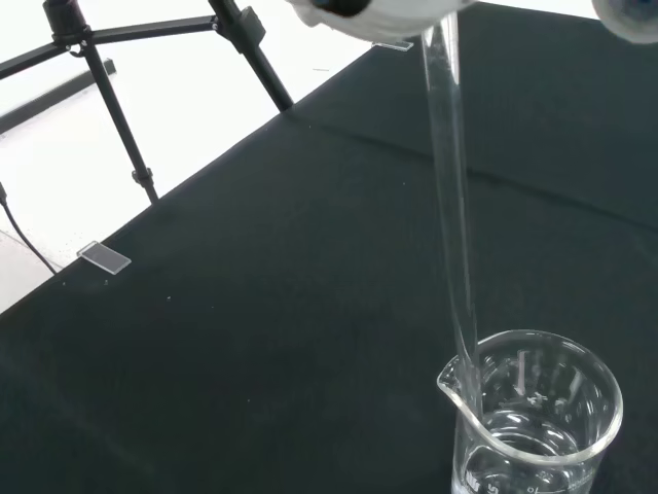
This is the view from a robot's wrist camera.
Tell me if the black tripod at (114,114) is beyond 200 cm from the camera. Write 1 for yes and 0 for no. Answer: 0
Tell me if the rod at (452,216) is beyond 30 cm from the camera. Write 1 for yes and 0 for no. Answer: 1
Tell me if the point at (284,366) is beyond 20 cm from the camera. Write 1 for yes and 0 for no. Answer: 1
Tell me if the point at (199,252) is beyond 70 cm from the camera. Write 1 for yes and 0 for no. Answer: 0
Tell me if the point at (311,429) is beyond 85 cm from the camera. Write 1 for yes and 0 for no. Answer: 0
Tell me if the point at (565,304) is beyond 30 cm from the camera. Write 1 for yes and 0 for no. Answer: 1
